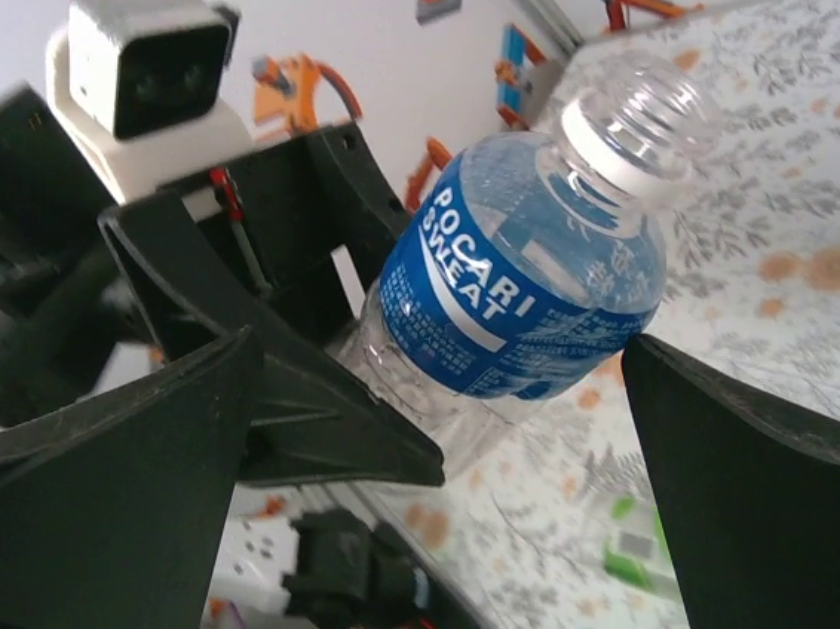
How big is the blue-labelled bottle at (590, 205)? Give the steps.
Physical span ≈ 11.4 cm
Endpoints: (383, 396), (707, 98)
Span in pixels = sqrt((707 - 383)^2 + (396 - 98)^2) = 440 px
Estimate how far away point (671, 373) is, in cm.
11.7
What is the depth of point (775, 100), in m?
0.572
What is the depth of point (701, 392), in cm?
10.4
